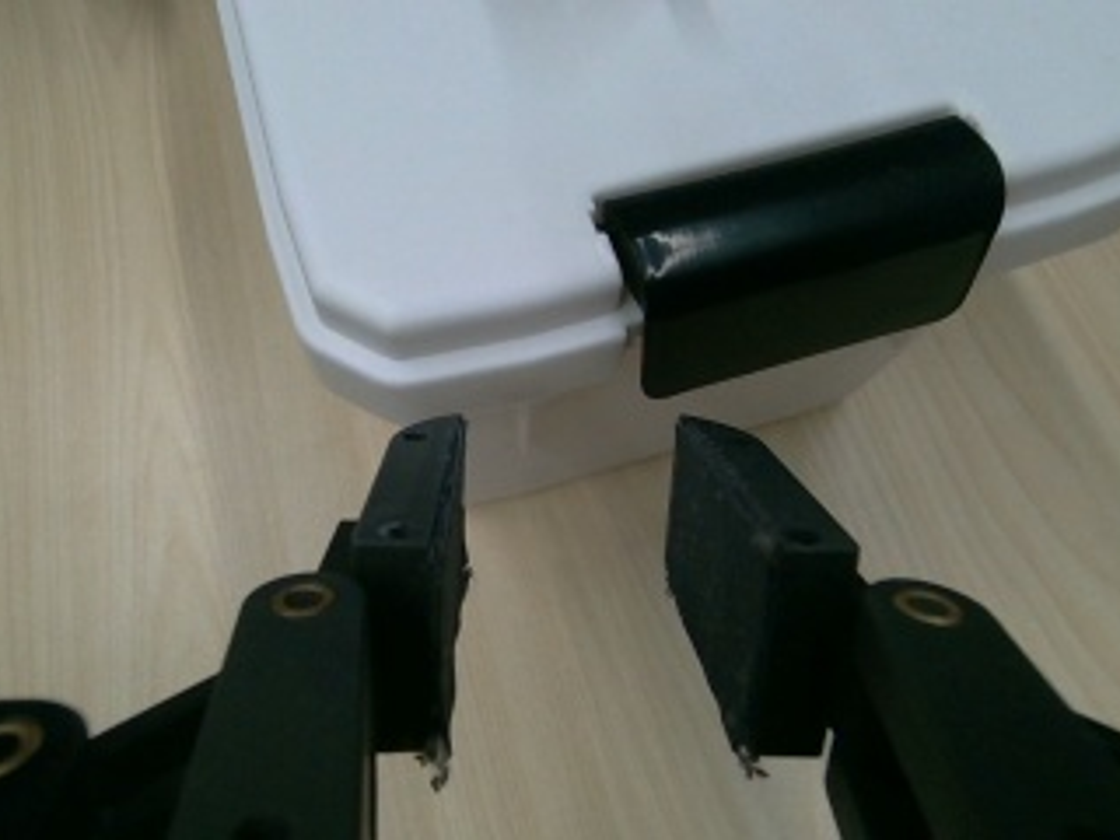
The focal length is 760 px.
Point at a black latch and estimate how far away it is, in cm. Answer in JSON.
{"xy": [806, 253], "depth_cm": 13.1}
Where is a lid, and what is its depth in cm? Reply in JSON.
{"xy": [453, 120], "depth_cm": 14.0}
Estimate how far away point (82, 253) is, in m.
0.305
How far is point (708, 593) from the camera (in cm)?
8.8
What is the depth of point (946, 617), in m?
0.067
